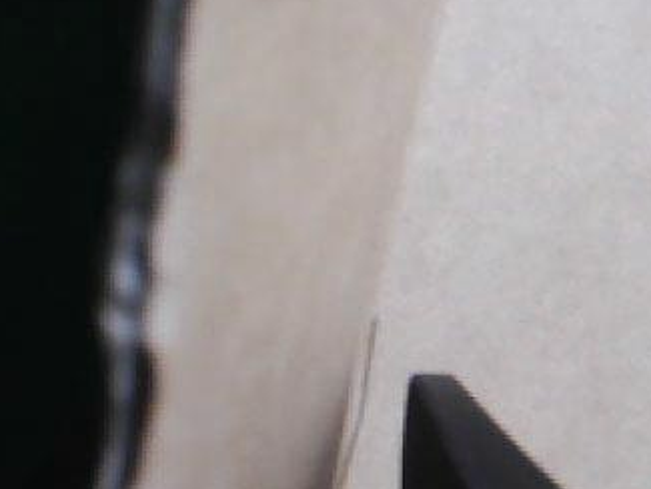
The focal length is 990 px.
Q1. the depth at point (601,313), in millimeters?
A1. The depth is 183 millimeters.

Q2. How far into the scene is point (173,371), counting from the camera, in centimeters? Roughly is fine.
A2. Roughly 11 centimeters from the viewpoint.

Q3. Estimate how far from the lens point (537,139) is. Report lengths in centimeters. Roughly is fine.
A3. Maybe 15 centimeters.

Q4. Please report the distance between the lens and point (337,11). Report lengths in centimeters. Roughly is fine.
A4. Depth: 11 centimeters.

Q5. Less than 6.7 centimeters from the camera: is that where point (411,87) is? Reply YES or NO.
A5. NO.

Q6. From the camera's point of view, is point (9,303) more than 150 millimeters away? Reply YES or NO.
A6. NO.

